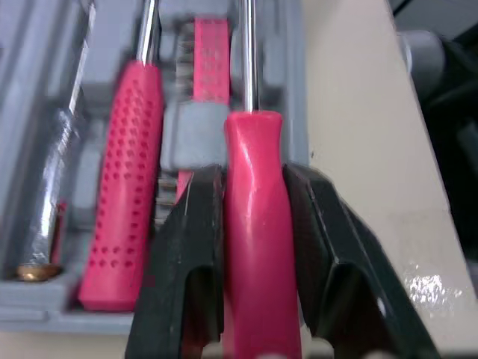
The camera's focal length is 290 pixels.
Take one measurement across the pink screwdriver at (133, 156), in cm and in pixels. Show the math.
True span ≈ 2.0 cm
Edges: (105, 151), (158, 161)
Span in the image = √((158 - 105)² + (161 - 151)²) = 54 px
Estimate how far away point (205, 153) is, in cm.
11.2
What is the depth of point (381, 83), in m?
0.14
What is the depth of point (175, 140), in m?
0.12
